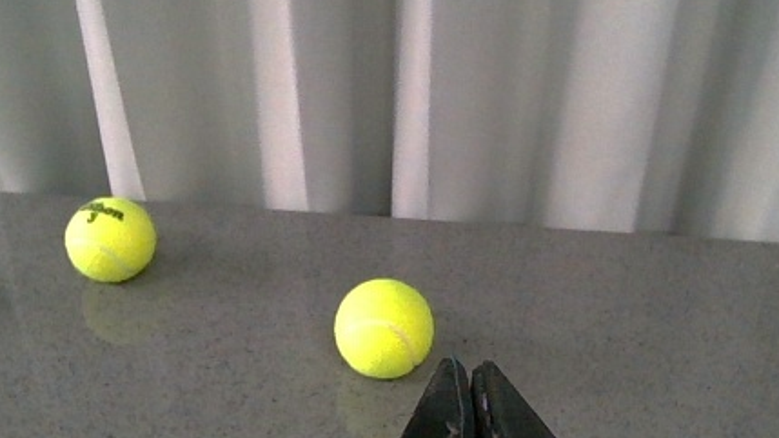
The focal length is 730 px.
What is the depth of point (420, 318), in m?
0.486
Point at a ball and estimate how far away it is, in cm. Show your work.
Position in the image: (111, 237)
Edges: (66, 239), (155, 239)
Apparent span = 155 - 66 = 89 px
Physical span ≈ 6.7 cm
Distance = focal length * physical span / apparent span = 730 * 6.7 / 89 = 55.0 cm
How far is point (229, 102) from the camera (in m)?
0.703
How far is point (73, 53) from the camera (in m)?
0.682
